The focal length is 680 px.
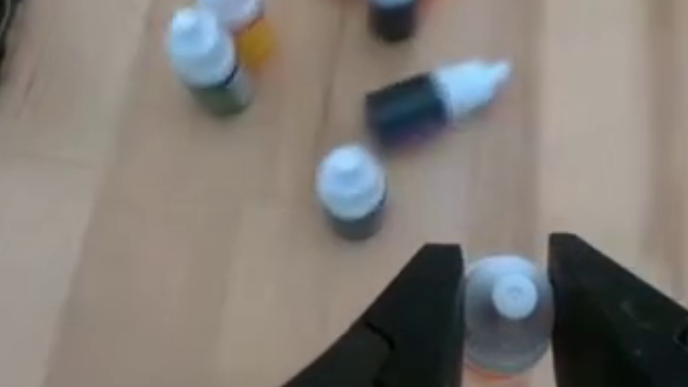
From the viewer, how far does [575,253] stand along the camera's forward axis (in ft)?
0.303

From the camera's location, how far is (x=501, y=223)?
215mm

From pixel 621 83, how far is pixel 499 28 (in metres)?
0.047

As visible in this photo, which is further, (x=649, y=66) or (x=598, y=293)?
(x=649, y=66)

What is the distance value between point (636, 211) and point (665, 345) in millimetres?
162

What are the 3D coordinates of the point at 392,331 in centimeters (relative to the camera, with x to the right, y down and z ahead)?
(0.5, 1.4, 7.3)

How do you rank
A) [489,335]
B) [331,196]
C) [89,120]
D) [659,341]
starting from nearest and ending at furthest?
1. [659,341]
2. [489,335]
3. [331,196]
4. [89,120]

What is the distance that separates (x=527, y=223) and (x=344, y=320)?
65mm

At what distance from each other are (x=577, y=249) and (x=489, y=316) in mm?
16

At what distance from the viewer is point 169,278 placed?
0.219 metres

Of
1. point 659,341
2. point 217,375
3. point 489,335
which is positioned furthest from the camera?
point 217,375

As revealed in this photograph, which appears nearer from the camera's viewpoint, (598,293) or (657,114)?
(598,293)

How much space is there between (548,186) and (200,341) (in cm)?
11.8

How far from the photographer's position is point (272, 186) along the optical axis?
225 millimetres

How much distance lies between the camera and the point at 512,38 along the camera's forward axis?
0.234 metres

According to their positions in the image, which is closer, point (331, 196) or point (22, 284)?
point (331, 196)

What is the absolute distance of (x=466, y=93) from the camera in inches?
8.43

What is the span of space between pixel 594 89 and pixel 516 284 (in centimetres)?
15.4

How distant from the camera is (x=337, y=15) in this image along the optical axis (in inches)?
9.50

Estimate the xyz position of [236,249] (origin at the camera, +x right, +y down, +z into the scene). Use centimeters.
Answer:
(-3.2, 1.7, 22.0)

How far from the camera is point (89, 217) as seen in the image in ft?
0.743

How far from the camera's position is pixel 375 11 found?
224mm

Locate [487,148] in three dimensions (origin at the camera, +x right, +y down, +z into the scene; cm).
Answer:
(4.8, -1.5, 22.3)
